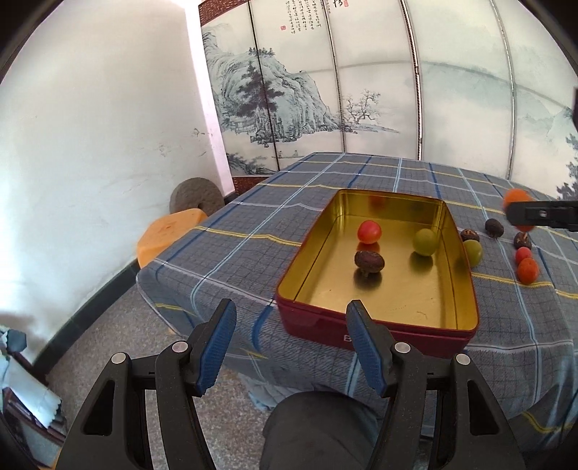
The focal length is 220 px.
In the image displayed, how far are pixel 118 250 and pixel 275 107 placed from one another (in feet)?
4.603

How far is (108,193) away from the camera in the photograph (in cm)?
102.3

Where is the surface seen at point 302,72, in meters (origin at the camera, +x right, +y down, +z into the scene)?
(0.077, -1.021, 1.030)

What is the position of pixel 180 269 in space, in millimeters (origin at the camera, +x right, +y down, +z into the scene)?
(-163, 38, 303)

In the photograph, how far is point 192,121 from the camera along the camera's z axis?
141.8 cm

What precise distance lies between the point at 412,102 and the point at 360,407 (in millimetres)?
1097

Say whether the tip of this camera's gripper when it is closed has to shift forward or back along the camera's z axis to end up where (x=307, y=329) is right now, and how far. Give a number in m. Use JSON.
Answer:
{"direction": "forward", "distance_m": 0.050}

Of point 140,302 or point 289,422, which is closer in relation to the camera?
point 289,422

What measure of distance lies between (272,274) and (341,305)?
3.76 inches

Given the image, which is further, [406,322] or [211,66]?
[211,66]

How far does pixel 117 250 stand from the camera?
115.9 centimetres

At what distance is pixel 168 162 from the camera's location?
1.353m

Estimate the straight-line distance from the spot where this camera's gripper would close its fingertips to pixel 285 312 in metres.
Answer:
0.053

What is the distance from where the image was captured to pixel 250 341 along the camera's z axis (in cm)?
21.6

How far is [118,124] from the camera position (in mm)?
935

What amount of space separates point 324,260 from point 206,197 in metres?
1.538

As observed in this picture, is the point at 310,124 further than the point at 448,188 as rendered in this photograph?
Yes

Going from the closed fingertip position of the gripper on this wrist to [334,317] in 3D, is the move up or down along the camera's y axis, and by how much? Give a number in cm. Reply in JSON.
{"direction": "down", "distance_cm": 1.9}

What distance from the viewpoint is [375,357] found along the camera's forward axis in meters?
0.070

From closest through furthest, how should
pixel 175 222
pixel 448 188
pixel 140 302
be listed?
1. pixel 448 188
2. pixel 175 222
3. pixel 140 302

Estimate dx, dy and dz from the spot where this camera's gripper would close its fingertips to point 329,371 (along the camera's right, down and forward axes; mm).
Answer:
(35, 75, 38)

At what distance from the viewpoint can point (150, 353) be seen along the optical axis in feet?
2.728

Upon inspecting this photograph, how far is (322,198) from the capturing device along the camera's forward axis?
1.430ft

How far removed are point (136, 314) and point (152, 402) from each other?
1.964 feet

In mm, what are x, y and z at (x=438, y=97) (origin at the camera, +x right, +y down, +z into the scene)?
(645, -641, 643)

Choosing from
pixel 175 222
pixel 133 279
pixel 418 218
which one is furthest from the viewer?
pixel 133 279

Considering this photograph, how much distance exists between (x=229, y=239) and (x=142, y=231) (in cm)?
132.3
